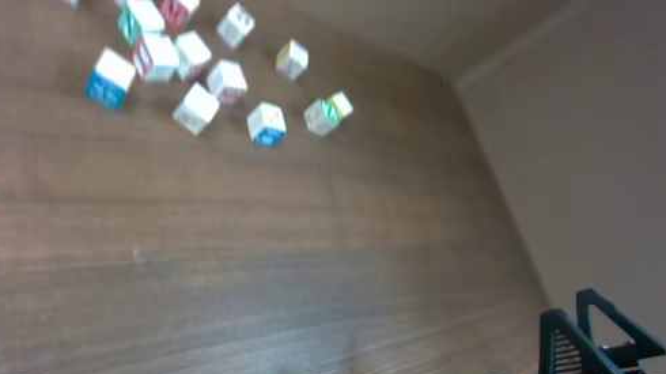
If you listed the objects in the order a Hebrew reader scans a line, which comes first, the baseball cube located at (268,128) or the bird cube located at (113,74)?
the baseball cube
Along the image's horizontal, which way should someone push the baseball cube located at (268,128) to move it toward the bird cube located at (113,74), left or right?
left
